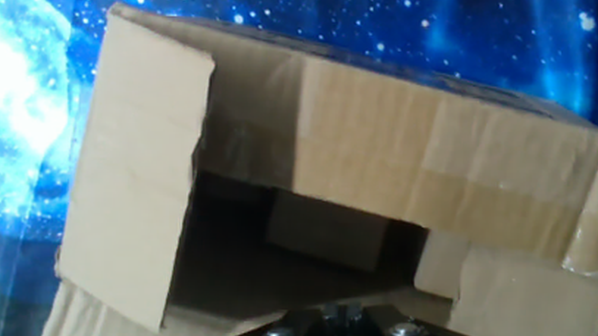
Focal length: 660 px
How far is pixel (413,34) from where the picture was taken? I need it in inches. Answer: ~14.7 in
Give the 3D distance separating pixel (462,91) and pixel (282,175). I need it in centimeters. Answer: ~7.9 cm
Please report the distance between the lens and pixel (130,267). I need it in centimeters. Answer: ~24.9 cm
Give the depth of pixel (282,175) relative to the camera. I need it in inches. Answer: ~10.2 in
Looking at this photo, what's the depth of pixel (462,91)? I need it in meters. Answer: ~0.261 m
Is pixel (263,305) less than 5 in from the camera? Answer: nope
